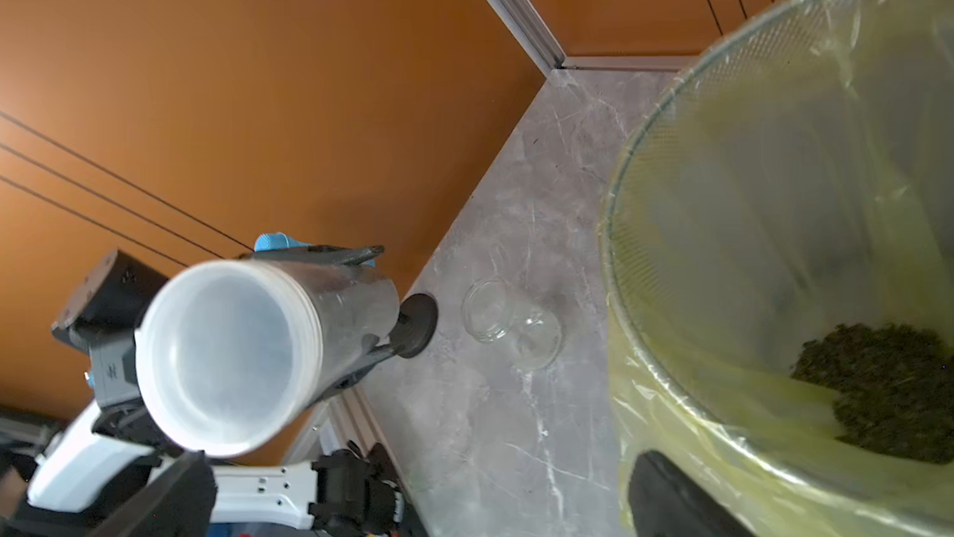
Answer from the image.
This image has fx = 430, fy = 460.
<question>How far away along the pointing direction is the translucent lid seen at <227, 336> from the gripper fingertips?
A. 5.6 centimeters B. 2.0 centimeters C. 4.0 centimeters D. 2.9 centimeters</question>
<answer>C. 4.0 centimeters</answer>
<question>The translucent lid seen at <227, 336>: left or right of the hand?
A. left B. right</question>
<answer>A. left</answer>
